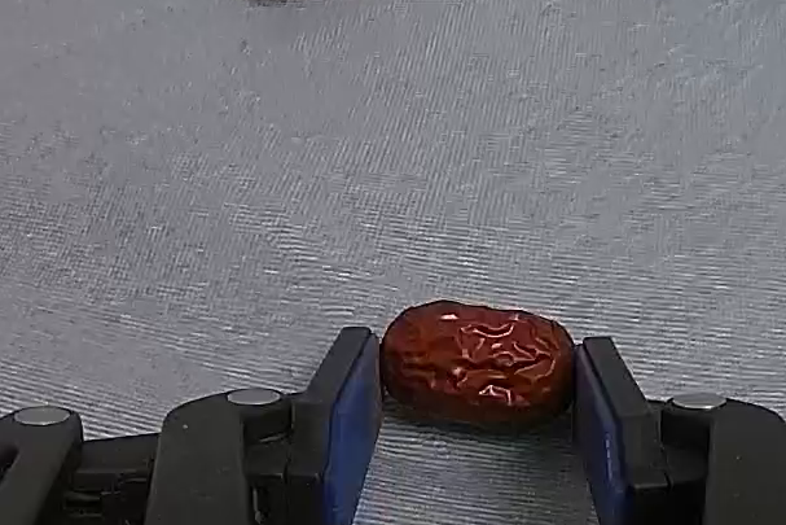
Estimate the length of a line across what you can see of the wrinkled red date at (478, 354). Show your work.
Real size ≈ 1.8 cm
Endpoints: (470, 426), (484, 305)
Apparent size = √((484 − 470)² + (426 − 305)²) = 122 px
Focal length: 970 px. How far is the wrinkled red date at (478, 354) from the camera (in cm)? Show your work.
Depth = focal length × real size ÷ apparent size = 970 × 1.8 ÷ 122 = 14.3 cm
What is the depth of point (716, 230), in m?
0.179
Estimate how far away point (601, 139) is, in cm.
19.6
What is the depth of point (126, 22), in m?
0.229
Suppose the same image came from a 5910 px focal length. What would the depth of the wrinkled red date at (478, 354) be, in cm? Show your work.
Depth = focal length × real size ÷ apparent size = 5910 × 1.8 ÷ 122 = 87.2 cm
